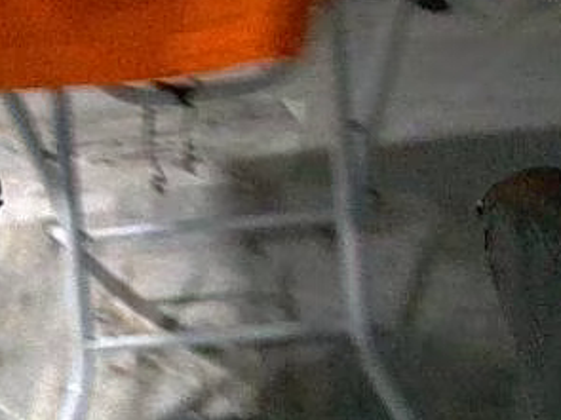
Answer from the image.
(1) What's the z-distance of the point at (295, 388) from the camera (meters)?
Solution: 1.052
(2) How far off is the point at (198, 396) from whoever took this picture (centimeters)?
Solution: 104.1
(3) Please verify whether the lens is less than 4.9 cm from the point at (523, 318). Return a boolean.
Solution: False
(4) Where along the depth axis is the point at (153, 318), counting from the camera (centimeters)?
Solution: 114.7
